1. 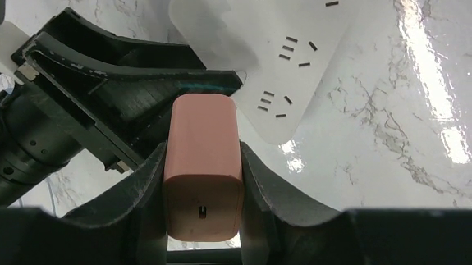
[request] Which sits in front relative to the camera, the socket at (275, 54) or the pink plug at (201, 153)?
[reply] The pink plug
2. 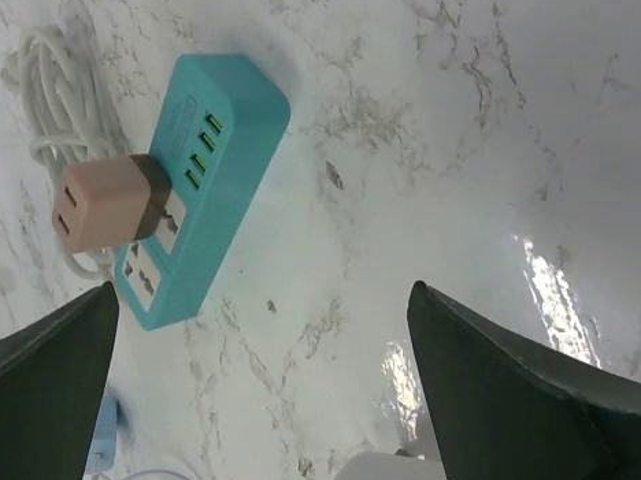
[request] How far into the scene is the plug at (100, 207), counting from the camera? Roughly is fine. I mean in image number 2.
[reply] 0.24 m
